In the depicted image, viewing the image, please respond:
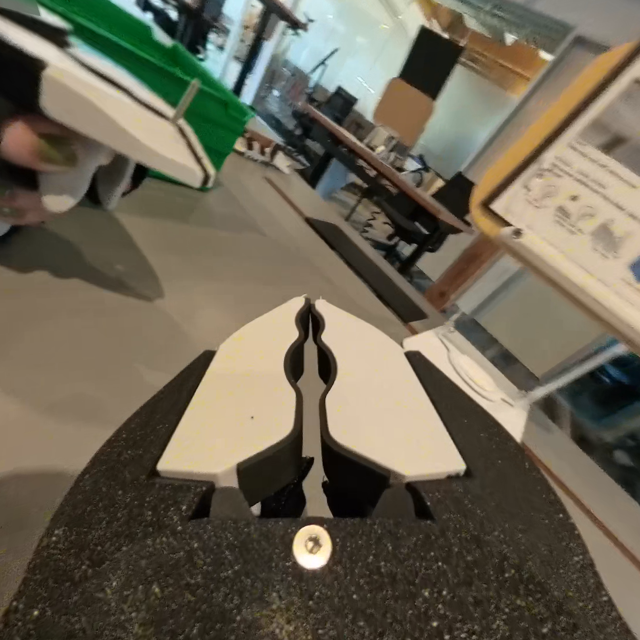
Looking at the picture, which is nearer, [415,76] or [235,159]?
[235,159]

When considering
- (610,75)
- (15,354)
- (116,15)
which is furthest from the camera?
(116,15)

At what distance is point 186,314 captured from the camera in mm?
227

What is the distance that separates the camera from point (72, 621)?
4.0 cm

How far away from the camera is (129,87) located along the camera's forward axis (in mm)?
142

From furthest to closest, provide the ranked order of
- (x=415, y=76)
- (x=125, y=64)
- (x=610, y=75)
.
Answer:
(x=415, y=76)
(x=610, y=75)
(x=125, y=64)

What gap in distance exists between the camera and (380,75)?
4.150 meters

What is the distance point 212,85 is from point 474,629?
502 mm

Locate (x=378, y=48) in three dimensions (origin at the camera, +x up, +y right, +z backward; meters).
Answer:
(3.438, 0.735, -4.143)

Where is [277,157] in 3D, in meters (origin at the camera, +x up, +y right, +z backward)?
(0.346, -0.091, -0.687)

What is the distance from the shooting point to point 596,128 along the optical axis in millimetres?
351

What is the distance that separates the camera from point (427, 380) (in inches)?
3.35

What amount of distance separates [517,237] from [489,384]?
19.0 cm

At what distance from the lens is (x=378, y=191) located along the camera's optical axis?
1.847 m

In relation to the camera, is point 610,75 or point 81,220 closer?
point 81,220

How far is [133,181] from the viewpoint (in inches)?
6.67

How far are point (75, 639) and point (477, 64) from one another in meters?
4.954

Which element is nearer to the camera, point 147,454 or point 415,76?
point 147,454

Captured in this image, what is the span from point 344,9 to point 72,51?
585.6 centimetres

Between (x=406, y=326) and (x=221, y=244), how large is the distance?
268 mm

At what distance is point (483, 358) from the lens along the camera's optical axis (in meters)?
0.516

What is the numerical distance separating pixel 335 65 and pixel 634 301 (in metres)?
5.440

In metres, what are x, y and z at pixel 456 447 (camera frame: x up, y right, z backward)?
(-0.027, 0.029, -0.067)
